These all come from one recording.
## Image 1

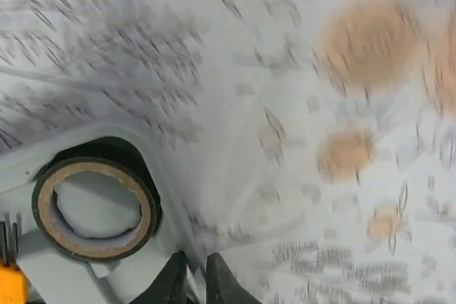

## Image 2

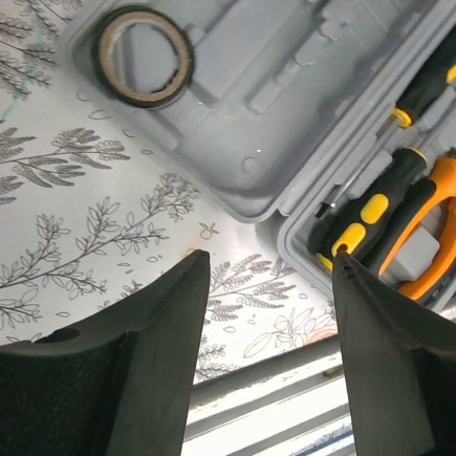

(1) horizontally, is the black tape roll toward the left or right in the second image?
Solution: left
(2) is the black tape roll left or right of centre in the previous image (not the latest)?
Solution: left
